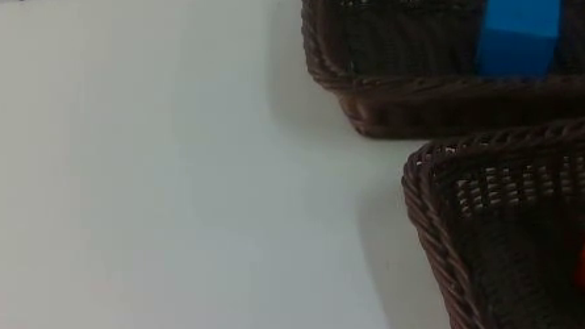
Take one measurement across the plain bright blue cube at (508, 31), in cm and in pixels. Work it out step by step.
Physical span: about 5.2 cm
Endpoints: (479, 28), (558, 37)
Span in pixels = sqrt((558 - 479)^2 + (37 - 28)^2) = 80 px
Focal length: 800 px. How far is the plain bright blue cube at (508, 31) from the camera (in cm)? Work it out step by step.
Depth = focal length * physical span / span in pixels = 800 * 5.2 / 80 = 52.0 cm
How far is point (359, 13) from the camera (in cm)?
65.2
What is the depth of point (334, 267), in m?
0.50
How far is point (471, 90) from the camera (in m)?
0.51
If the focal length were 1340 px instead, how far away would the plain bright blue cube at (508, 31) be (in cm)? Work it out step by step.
Depth = focal length * physical span / span in pixels = 1340 * 5.2 / 80 = 87.1 cm
